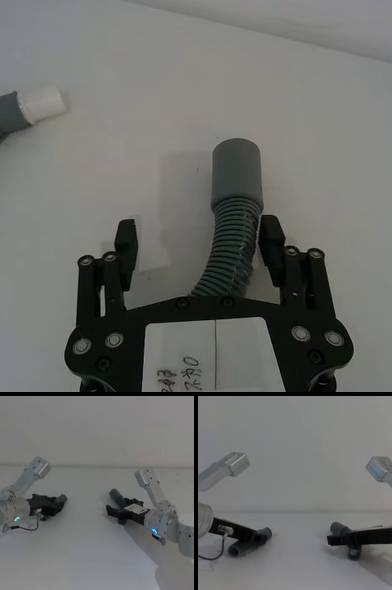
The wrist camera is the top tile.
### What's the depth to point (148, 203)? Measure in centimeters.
19.6 centimeters

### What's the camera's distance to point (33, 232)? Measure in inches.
7.5 inches

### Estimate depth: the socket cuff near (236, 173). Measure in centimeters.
16.2 centimeters

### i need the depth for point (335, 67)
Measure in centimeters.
24.1 centimeters

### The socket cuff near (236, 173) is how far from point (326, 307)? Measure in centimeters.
7.2 centimeters

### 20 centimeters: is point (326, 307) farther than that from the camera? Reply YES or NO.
NO

